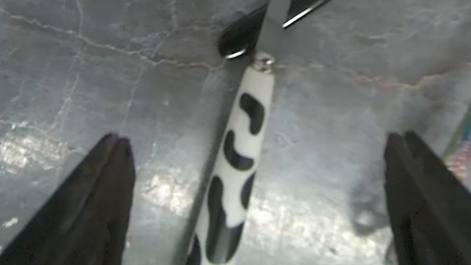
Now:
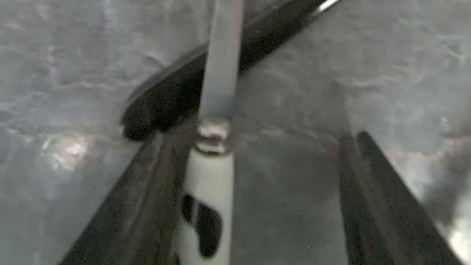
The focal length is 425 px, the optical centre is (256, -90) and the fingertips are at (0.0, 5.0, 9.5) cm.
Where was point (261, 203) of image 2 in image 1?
[306, 112]
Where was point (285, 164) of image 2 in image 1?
[323, 87]
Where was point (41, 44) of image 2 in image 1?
out of view
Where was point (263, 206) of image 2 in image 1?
[307, 114]
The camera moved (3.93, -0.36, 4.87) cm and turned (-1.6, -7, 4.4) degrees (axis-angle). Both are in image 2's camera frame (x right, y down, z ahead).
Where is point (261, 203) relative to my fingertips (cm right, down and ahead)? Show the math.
In image 1: (306, 112)
Lens distortion: small
Corrected for the turn = (306, 112) rotated by (1.6, 7, -4.4) degrees = (374, 96)
Shift in x = 374 − 261 = 113 px
Pixels from centre = 374 − 256 = 118 px
Depth = (focal length × move right − pixels from centre × move ahead) / shift = (425 × 3.93 − 118 × 4.87) / 113 = (1670.25 − 574.66) / 113 = 1095.59 / 113 = 9.7 cm
Right of the camera ≈ 0.1 cm
Down from the camera ≈ 6.3 cm
From the fingertips = (right, down, depth) − fingertips = (0.1, 6.3, 9.7) − (0.0, 5.0, 9.5) = (0.1, 1.3, 0.2) cm
Between the fingers? maybe
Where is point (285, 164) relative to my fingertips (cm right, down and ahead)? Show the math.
In image 1: (323, 87)
Lens distortion: small
Corrected for the turn = (323, 87) rotated by (1.6, 7, -4.4) degrees = (390, 70)
Shift in x = 390 − 285 = 105 px
Pixels from centre = 390 − 256 = 134 px
Depth = (focal length × move right − pixels from centre × move ahead) / shift = (425 × 3.93 − 134 × 4.87) / 105 = (1670.25 − 652.58) / 105 = 1017.67 / 105 = 9.7 cm
Right of the camera ≈ 0.7 cm
Down from the camera ≈ 5.4 cm
From the fingertips = (right, down, depth) − fingertips = (0.7, 5.4, 9.7) − (0.0, 5.0, 9.5) = (0.7, 0.4, 0.2) cm
Between the fingers? yes
